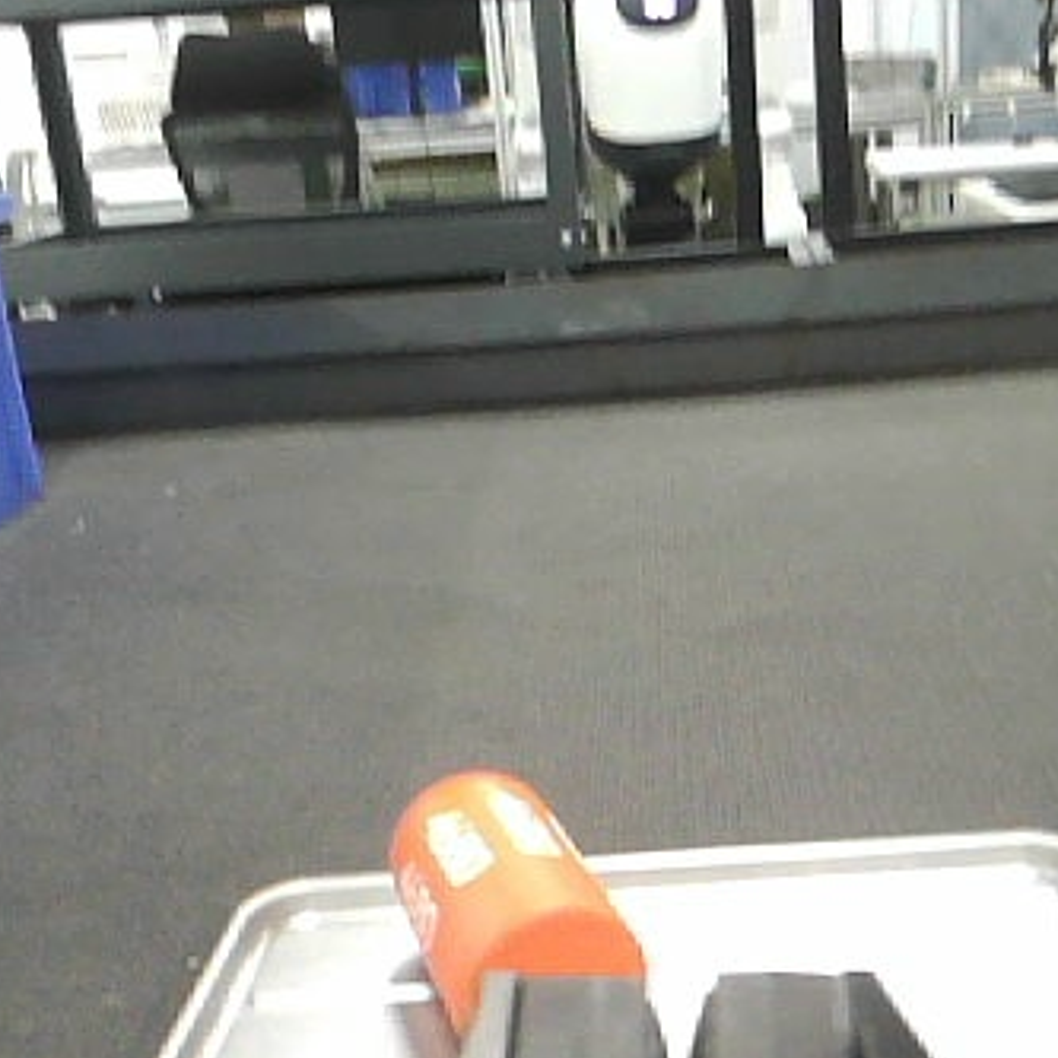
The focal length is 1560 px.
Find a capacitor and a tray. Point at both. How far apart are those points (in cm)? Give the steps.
Capacitor: at (506, 888), depth ≈ 36.4 cm
Tray: at (980, 992), depth ≈ 37.8 cm
Offset in the image plane ≈ 11.6 cm
Depth offset = 37.8 - 36.4 = 1.4 cm
Distance = √(offset in the image plane² + depth offset²) = √(11.6² + 1.4²) = 11.7 cm
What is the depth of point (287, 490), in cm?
87.7
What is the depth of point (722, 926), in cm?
41.3
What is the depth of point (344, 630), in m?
0.654
